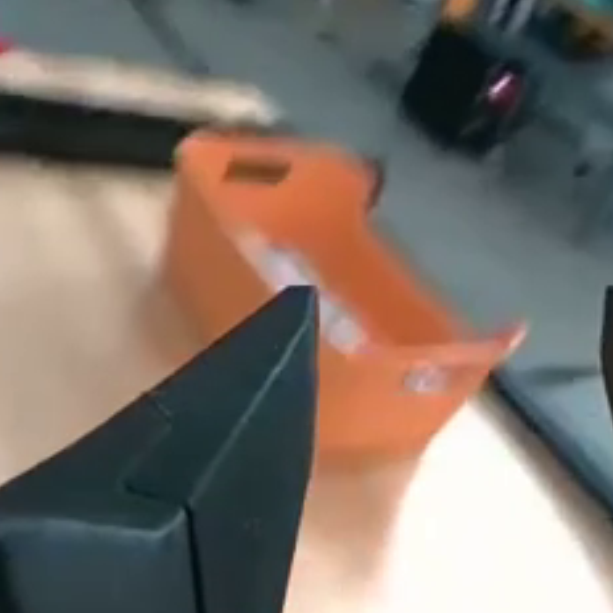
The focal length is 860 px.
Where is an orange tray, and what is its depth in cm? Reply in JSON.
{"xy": [273, 191], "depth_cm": 55.9}
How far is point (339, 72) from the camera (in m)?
4.145
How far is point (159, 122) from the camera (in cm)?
66.8
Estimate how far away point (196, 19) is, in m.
3.937
